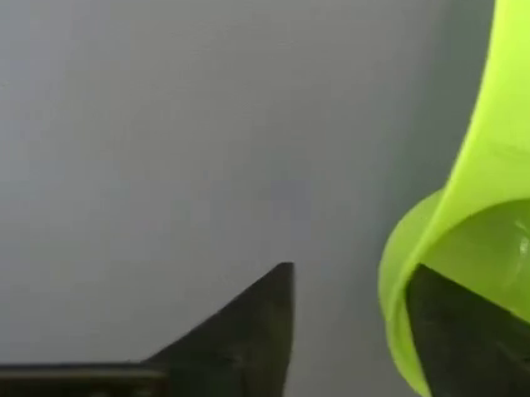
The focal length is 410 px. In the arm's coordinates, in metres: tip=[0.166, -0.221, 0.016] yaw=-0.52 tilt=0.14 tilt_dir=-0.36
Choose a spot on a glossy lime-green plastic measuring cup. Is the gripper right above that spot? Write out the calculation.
Glossy lime-green plastic measuring cup: at (518, 231)
Spot straight below the gripper: (335, 245)
Offset right in the picture ≈ 0.047 m
Offset up in the picture ≈ 0.012 m
Picture right, in the arm's axes = (cos(yaw), sin(yaw)) = (cos(-0.52), sin(-0.52)) = (0.868, -0.497)
Picture up, in the arm's axes = (-sin(yaw), cos(yaw)) = (0.497, 0.868)
Move = offset right × picture right + offset up × picture up = 0.047 × (0.868, -0.497) + 0.012 × (0.497, 0.868) = (0.047, -0.013) m
Target = tip + move = (0.166, -0.221) + (0.047, -0.013) = (0.213, -0.234) m
Distance to move = √(0.047² + (-0.013)²) = 0.049 m
Lined up (within 0.02 m)? 0.049 ≥ 0.02, so no
